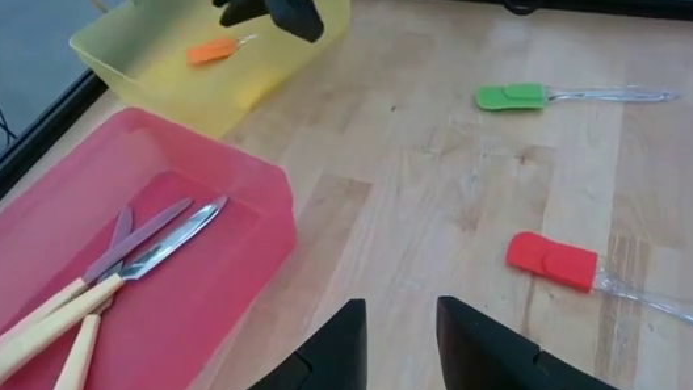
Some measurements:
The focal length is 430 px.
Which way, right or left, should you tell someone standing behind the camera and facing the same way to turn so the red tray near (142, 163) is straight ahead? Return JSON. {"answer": "left"}
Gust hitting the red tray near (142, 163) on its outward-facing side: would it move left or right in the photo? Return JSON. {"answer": "right"}
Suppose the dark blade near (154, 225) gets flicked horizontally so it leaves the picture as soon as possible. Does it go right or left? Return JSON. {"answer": "left"}
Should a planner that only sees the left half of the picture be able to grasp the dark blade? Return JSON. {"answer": "yes"}
